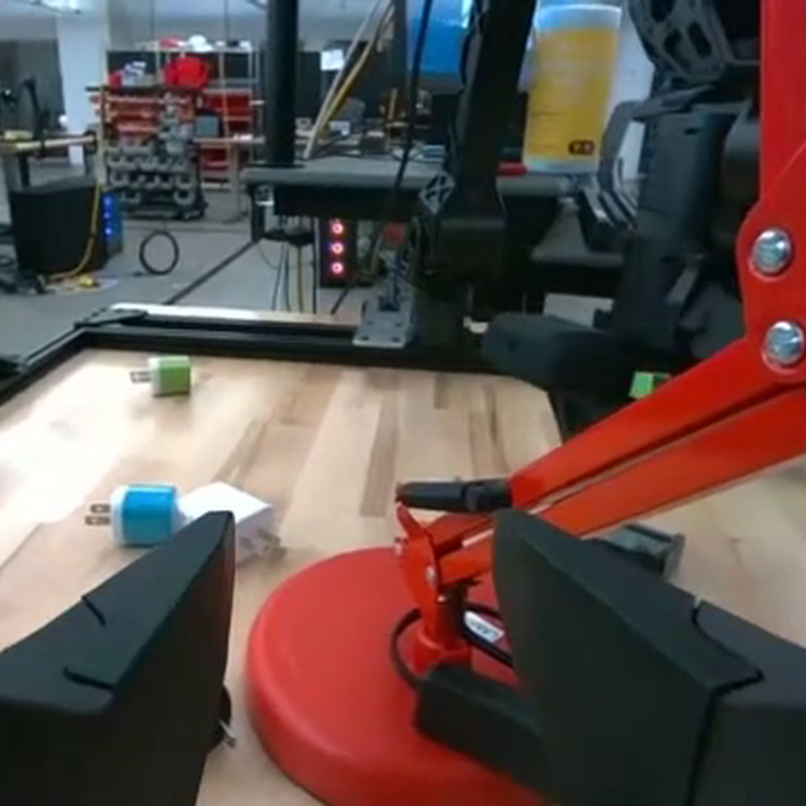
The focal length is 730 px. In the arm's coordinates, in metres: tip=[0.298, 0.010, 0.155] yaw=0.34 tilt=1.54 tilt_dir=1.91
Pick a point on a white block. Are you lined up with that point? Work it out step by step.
White block: pixel (256, 527)
Where the gripper would land if lowered straight down: below the picture
Offset right in the picture ≈ -0.037 m
Offset up in the picture ≈ 0.256 m
Picture right, in the arm's axes = (cos(yaw), sin(yaw)) = (cos(0.34), sin(0.34)) = (0.943, 0.333)
Picture up, in the arm's axes = (-sin(yaw), cos(yaw)) = (-0.333, 0.943)
Move = offset right × picture right + offset up × picture up = -0.037 × (0.943, 0.333) + 0.256 × (-0.333, 0.943) = (-0.120, 0.229) m
Goal = tip + move = (0.298, 0.010) + (-0.120, 0.229) = (0.178, 0.239) m
Length of the move = √((-0.120)² + 0.229²) = 0.259 m
Lined up (within 0.02 m)? 0.259 ≥ 0.02, so no
